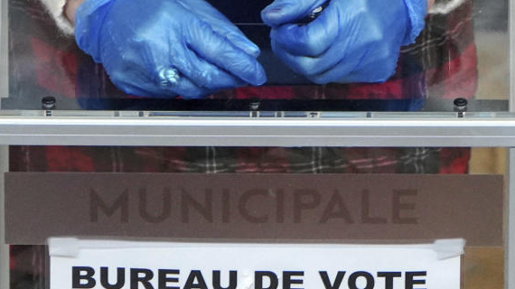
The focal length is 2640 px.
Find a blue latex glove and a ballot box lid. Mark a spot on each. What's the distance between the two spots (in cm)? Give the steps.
Blue latex glove: at (164, 40), depth: about 181.1 cm
Ballot box lid: at (288, 105), depth: about 181.7 cm
Offset across the image: about 9.5 cm
Depth offset = 181.7 - 181.1 = 0.6 cm
Total distance = sqrt(offset across the image^2 + depth offset^2) = sqrt(9.5^2 + 0.6^2) = 9.5 cm
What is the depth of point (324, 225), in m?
1.845
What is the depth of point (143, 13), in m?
1.820
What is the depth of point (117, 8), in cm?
183.8
